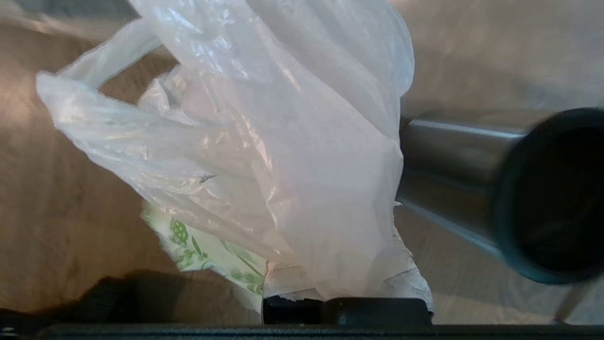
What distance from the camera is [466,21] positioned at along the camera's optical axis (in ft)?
2.07

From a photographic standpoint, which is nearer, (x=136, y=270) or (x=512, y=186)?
(x=512, y=186)

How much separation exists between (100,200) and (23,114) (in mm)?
217

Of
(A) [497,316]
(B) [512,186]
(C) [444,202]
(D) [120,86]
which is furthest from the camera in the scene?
(A) [497,316]

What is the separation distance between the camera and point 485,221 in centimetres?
35.5

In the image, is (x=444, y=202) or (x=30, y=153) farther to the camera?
(x=30, y=153)

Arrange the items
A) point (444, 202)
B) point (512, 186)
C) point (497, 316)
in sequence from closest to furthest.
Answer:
point (512, 186) → point (444, 202) → point (497, 316)

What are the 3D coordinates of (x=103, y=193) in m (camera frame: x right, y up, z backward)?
(-0.402, -0.042, -0.615)

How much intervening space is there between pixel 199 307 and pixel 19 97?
1.794 ft

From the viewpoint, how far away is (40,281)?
0.62 m

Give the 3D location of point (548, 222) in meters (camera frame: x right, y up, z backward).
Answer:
(0.333, -0.067, -0.407)

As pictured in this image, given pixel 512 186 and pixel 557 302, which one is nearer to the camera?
pixel 512 186

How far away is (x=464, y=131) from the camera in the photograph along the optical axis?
0.43 m

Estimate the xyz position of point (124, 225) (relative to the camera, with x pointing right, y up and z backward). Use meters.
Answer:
(-0.365, -0.108, -0.625)

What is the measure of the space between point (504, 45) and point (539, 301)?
60.8 centimetres

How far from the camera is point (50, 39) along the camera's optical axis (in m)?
0.58

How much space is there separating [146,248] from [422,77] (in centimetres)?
67.5

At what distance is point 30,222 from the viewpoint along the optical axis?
24.08 inches

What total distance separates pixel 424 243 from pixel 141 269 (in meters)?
0.61

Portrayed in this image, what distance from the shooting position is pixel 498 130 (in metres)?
0.37

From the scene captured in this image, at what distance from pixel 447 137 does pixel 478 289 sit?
0.45 metres

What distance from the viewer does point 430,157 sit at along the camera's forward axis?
47.2 cm

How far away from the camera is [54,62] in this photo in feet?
1.92
